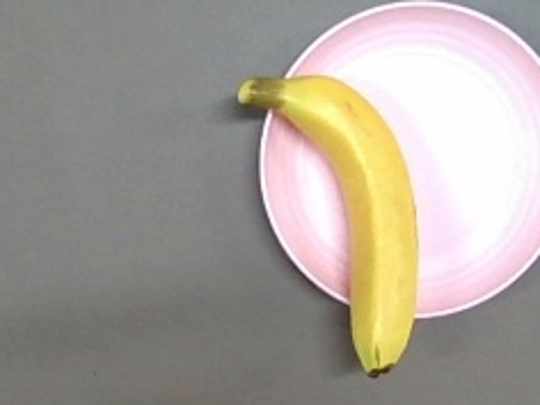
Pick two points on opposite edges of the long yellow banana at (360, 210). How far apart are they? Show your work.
True size ≈ 16.9 cm
Endpoints: (297, 75), (413, 324)
Size in pixels = √((413 - 297)² + (324 - 75)²) = 275 px
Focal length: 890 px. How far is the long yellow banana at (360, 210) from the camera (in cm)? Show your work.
Depth = focal length × true size / size in pixels = 890 × 16.9 / 275 = 54.7 cm
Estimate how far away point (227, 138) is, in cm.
57.9
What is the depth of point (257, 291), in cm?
59.7
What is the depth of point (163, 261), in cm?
59.4
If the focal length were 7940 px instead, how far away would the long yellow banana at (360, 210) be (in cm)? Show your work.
Depth = focal length × true size / size in pixels = 7940 × 16.9 / 275 = 487.9 cm
